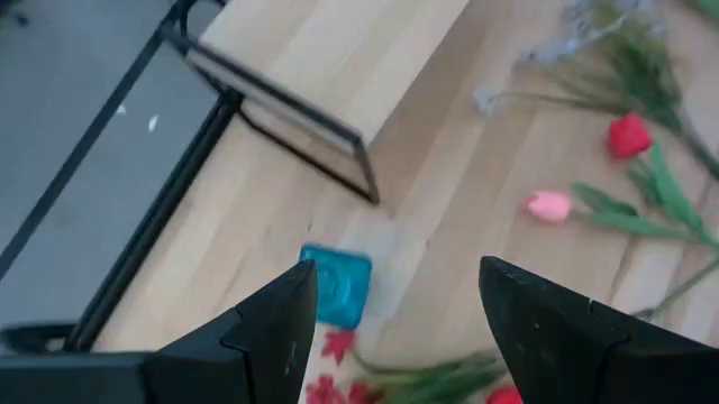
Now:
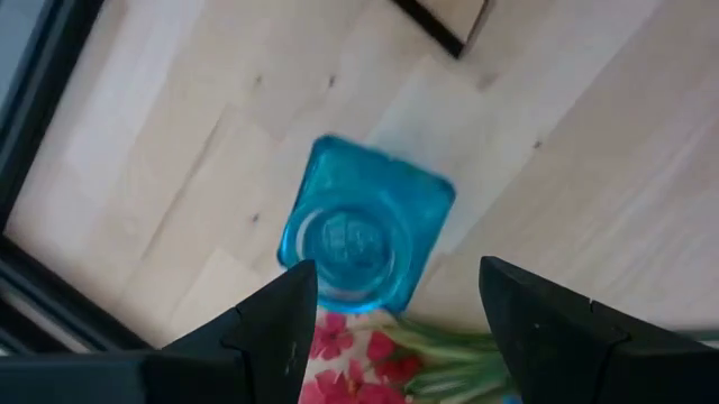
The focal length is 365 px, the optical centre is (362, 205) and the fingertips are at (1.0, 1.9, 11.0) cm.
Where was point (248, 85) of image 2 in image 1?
[262, 235]
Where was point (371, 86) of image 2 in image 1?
[331, 227]
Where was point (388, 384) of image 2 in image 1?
out of view
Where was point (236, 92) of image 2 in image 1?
[255, 239]
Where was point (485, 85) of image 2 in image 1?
[392, 216]
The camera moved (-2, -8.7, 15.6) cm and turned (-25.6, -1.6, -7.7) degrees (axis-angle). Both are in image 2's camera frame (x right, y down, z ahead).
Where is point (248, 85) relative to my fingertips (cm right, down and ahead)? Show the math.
Same point in image 1: (262, 235)
Lens distortion: small
Corrected for the turn = (262, 235) rotated by (25.6, 1.6, 7.7) degrees = (274, 52)
Shift in y = 52 - 85 = -33 px
Pixels from centre = 52 - 205 = -153 px
Depth = (focal length * move down - pixels from centre * move ahead) / shift = (365 * (-8.7) - (-153) * 15.6) / (-33) = (-3175.5 - (-2386.8)) / (-33) = -788.7 / (-33) = 23.9 cm
Right of the camera = (x - centre x) * depth / focal length = (248 - 362) * 23.9 / 365 = -7.5 cm
Down from the camera = (y - centre y) * depth / focal length = (85 - 205) * 23.9 / 365 = -7.9 cm
From the fingertips = (right, down, depth) - fingertips = (-7.5, -7.9, 23.9) - (1.0, 1.9, 11.0) = (-8.5, -9.8, 12.9) cm
If I closed now, would that point be between the fingertips? no
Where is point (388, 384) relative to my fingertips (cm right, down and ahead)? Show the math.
Same point in image 1: out of view, so can't triangulate
Depth ≈ 25.8 cm
Right of the camera ≈ 1.8 cm
Down from the camera ≈ 12.8 cm
From the fingertips = (right, down, depth) - fingertips = (1.8, 12.8, 25.8) - (1.0, 1.9, 11.0) = (0.8, 10.9, 14.8) cm
If I closed now, would that point be between the fingertips? no
